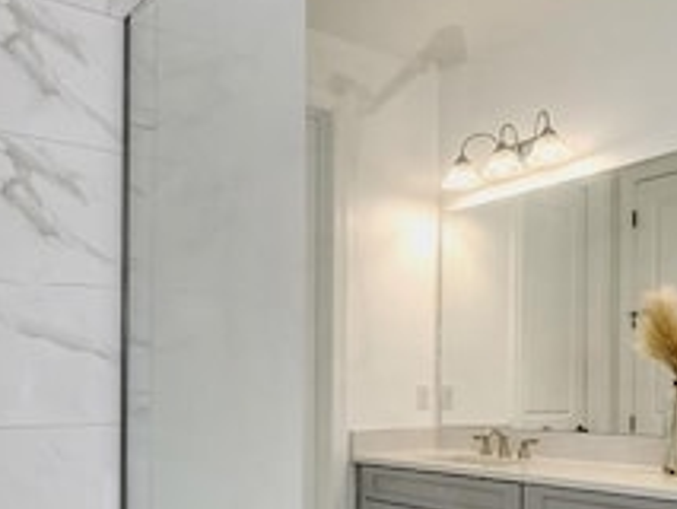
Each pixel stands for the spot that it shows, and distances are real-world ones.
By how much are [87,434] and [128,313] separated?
249 mm

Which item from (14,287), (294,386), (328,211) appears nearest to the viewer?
(14,287)

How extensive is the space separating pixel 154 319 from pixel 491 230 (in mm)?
1558

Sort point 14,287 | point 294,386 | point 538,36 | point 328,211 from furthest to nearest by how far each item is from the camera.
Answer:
point 538,36, point 328,211, point 294,386, point 14,287

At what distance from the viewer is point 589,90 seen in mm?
2523

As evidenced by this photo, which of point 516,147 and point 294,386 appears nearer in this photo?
point 294,386

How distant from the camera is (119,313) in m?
1.31

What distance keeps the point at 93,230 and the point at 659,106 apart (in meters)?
1.83

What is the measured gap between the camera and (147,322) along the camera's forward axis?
52.9 inches

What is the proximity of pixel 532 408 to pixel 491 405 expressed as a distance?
14 centimetres

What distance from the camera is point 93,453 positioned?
48.6 inches

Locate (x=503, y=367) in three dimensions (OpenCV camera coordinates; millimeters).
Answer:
(560, 422, 2540)

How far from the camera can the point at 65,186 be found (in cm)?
127

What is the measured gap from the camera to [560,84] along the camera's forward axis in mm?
2552

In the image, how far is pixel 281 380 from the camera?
1.48 meters

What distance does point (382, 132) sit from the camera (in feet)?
7.42

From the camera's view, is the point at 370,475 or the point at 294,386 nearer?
the point at 294,386

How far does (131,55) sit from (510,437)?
1800mm

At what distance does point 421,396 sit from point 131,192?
1.37 metres

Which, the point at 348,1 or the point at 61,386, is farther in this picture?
the point at 348,1

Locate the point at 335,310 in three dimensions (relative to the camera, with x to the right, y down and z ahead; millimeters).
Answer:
(-26, 173, 2003)

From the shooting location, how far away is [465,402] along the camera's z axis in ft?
8.21

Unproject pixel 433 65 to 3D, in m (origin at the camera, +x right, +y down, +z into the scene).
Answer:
(0.27, -0.58, 2.44)
